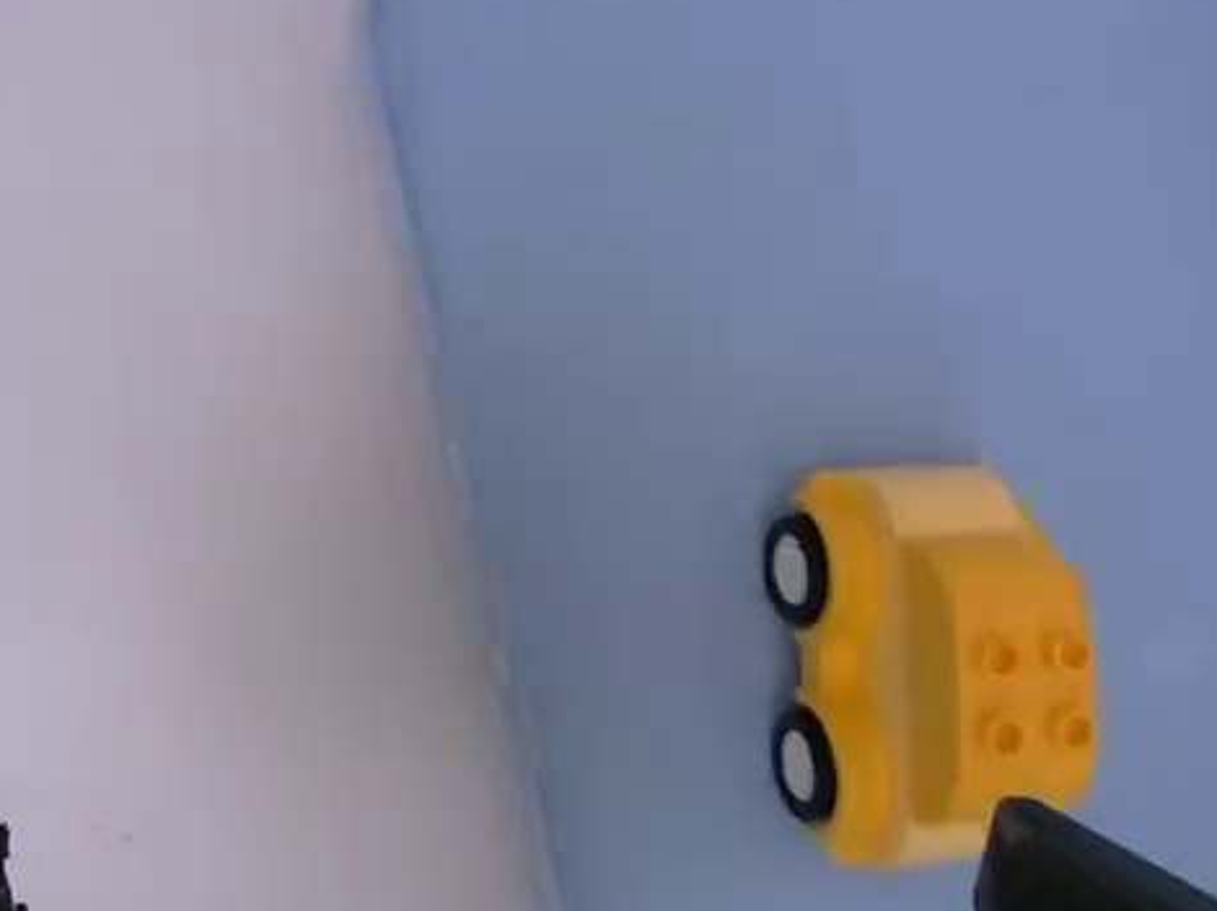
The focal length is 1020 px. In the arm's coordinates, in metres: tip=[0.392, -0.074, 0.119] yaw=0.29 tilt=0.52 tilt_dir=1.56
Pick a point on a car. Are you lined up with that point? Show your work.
Car: at (941, 663)
Where the gripper would land: (390, 661)
Offset right in the picture ~ 0.113 m
Offset up in the picture ~ 0.002 m
Picture right, in the arm's axes = (cos(yaw), sin(yaw)) = (cos(0.29), sin(0.29)) = (0.958, 0.286)
Picture up, in the arm's axes = (-sin(yaw), cos(yaw)) = (-0.286, 0.958)
Move = offset right * picture right + offset up * picture up = 0.113 * (0.958, 0.286) + 0.002 * (-0.286, 0.958) = (0.108, 0.034) m
Target = tip + move = (0.392, -0.074) + (0.108, 0.034) = (0.500, -0.040) m
Distance to move = sqrt(0.108**2 + 0.034**2) = 0.113 m
Lined up (within 0.02 m)? 0.113 >= 0.02, so no
